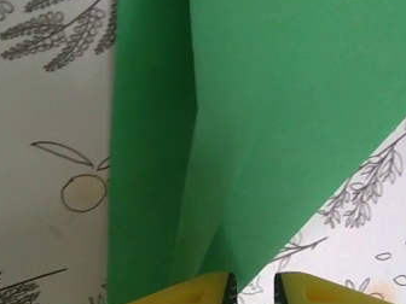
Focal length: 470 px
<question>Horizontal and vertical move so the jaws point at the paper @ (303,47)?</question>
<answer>Correction is 1.1 cm to the right and 4.0 cm up.</answer>
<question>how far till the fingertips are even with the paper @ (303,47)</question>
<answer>It's 3.5 cm.</answer>
